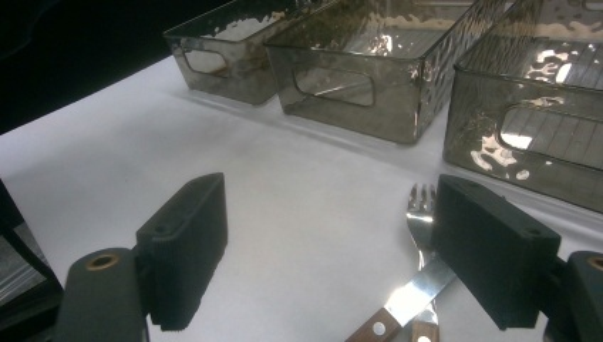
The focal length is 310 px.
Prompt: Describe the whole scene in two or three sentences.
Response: A black two-fingered gripper is open above a white tabletop, with a fork and a wooden-handled knife lying crossed near its right finger. Behind them is a row of three smoky, see-through bins with textured sides. The background at the upper left is very dark.

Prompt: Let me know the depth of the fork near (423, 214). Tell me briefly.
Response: Looking through the camera, the fork near (423, 214) is about 19.0cm away.

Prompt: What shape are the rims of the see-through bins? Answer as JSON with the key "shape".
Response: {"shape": "rectangular"}

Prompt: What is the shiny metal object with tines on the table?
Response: A fork

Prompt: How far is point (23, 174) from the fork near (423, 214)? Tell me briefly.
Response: Going straight from point (23, 174) to the fork near (423, 214) covers 41.8cm.

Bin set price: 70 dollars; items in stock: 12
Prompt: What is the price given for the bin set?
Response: 70 dollars

